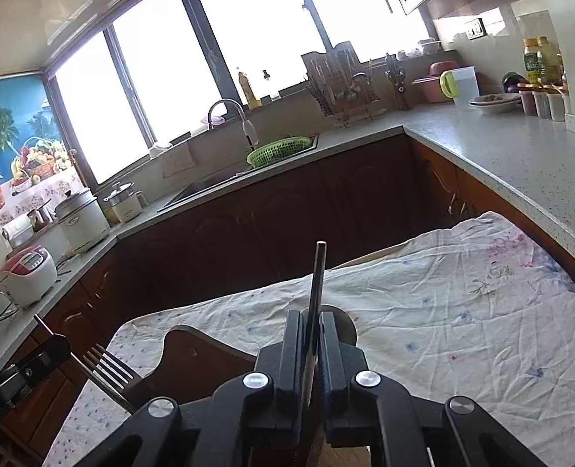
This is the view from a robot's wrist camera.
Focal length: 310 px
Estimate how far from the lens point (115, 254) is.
I'd estimate 138.5 centimeters.
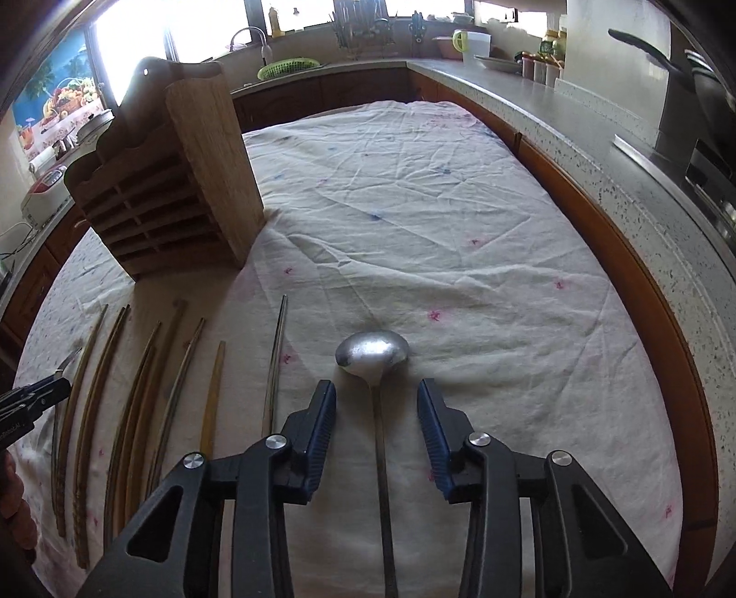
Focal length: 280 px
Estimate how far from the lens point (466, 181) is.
I'd estimate 22.7 centimeters.
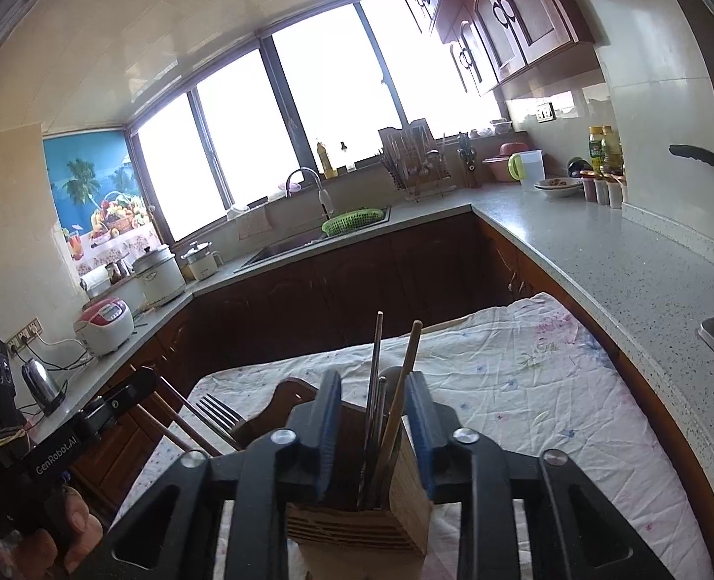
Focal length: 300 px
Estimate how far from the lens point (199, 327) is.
I'd estimate 145.8 centimeters.
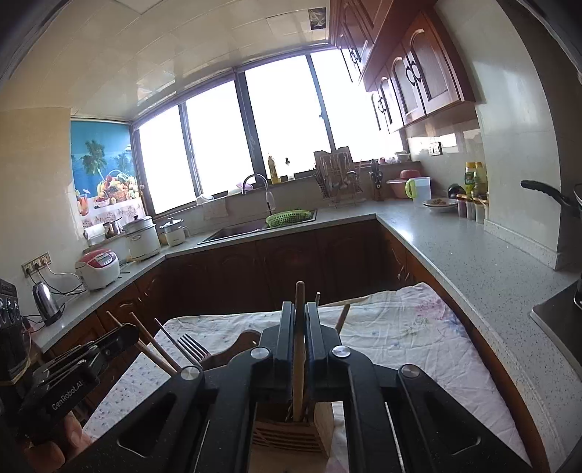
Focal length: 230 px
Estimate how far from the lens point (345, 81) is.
I'd estimate 162.4 centimeters.
